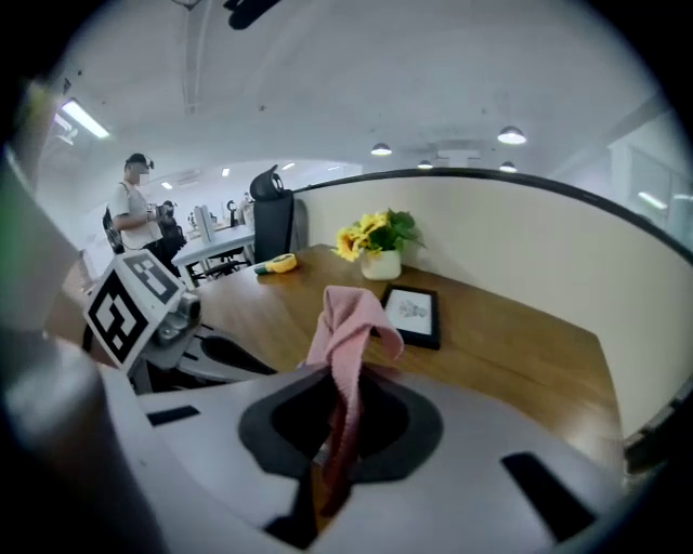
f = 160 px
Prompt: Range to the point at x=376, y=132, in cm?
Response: In camera coordinates, the point at x=376, y=132 has a depth of 358.2 cm.

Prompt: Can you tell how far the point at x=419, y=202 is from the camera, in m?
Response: From the lens, the point at x=419, y=202 is about 0.395 m away.

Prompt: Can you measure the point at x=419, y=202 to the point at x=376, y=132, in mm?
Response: The actual distance between the point at x=419, y=202 and the point at x=376, y=132 is close to 5039 mm.

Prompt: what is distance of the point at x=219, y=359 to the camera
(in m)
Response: The estimated depth of the point at x=219, y=359 from the camera is 0.123 m.

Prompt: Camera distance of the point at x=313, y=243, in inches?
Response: In this image, the depth of the point at x=313, y=243 is roughly 33.9 in.

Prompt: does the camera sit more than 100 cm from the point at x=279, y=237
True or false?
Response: False.

